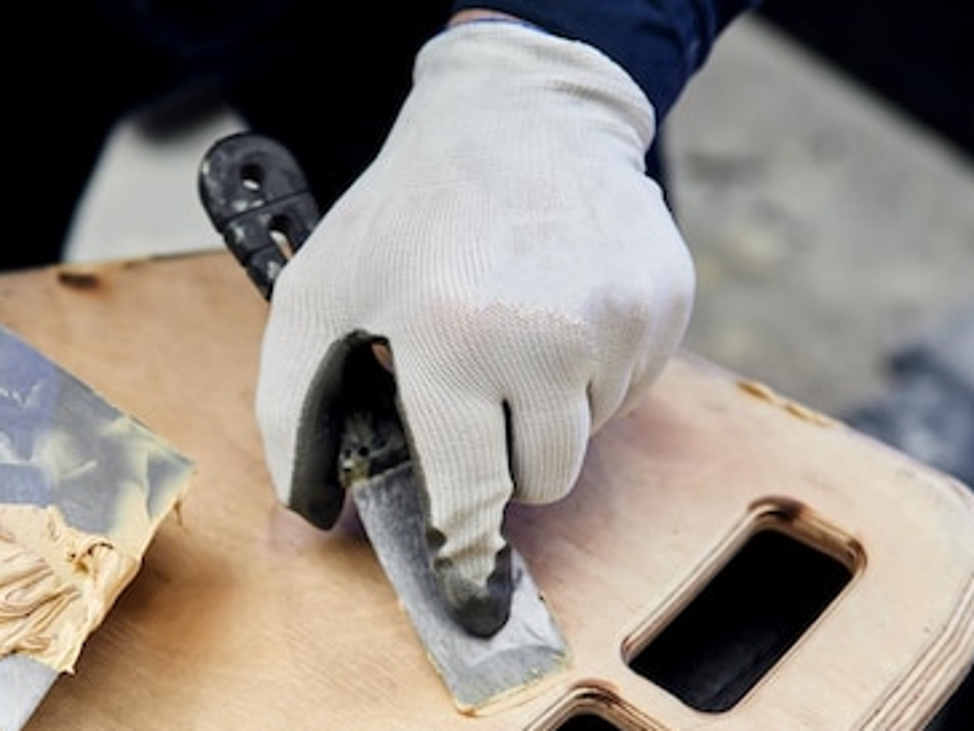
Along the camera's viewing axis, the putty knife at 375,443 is 95.1 cm out.
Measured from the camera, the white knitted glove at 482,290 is 91.4 cm away.
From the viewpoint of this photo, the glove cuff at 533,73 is 96.8 cm away.
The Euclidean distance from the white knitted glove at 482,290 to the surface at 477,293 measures 0.2 cm.
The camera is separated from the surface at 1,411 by 93.7 cm.
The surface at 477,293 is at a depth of 91.4 cm.
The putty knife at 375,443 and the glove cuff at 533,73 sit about 14.3 cm from each other.
